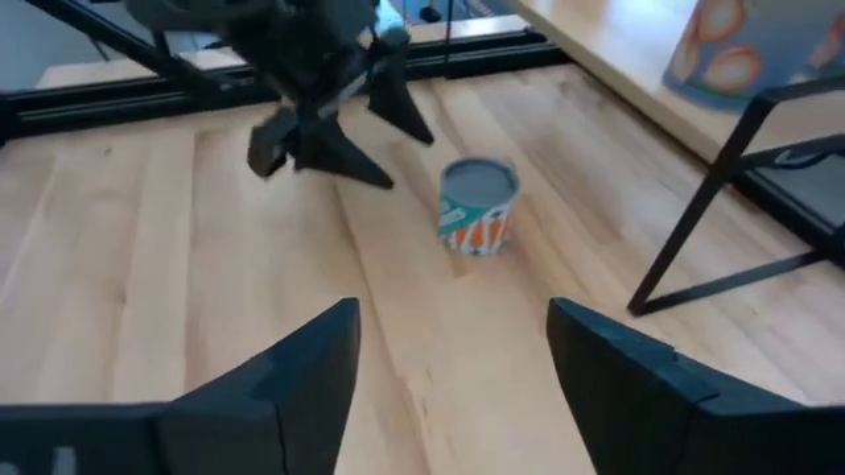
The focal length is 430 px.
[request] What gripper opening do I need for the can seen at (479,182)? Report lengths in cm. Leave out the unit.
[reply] 5.6
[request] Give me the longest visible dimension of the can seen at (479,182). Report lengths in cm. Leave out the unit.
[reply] 8.4
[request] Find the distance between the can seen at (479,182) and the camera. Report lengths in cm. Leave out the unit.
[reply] 35.6
